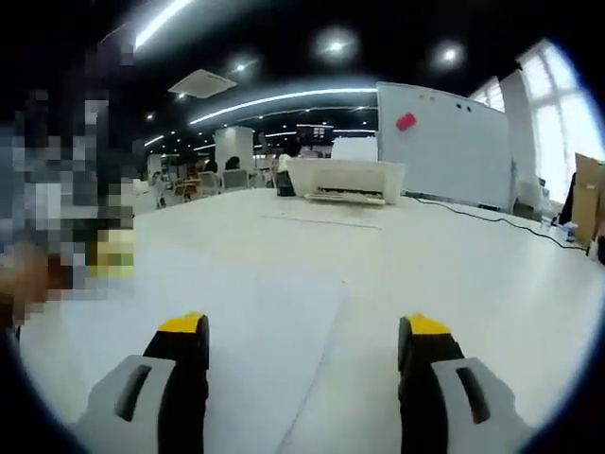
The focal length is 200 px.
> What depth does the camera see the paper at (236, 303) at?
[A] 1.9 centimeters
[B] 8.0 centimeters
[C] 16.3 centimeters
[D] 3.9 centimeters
C
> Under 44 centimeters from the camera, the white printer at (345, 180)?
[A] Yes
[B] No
B
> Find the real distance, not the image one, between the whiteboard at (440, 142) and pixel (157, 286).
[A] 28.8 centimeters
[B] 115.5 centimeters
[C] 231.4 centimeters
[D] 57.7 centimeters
B
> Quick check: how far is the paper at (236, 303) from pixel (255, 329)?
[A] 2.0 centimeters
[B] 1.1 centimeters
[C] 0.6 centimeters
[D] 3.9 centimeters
D
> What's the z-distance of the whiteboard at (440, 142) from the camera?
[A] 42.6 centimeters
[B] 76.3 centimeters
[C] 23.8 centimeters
B
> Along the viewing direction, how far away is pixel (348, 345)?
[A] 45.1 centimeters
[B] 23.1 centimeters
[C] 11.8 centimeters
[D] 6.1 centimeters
C
